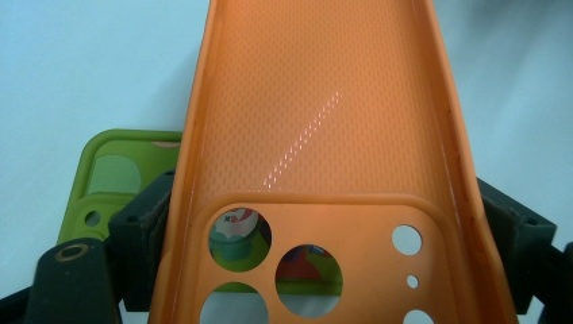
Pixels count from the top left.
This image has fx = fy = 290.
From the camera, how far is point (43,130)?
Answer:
~16.2 cm.
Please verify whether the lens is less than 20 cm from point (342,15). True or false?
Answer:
True.
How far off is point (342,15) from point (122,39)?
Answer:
~14.5 cm.
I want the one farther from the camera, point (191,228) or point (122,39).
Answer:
Point (122,39).
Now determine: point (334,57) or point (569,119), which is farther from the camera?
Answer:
Point (569,119).
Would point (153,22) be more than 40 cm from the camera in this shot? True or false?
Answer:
False.
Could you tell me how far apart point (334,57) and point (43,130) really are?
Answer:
~16.5 cm.
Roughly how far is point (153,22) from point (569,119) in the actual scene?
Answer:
~26.2 cm.
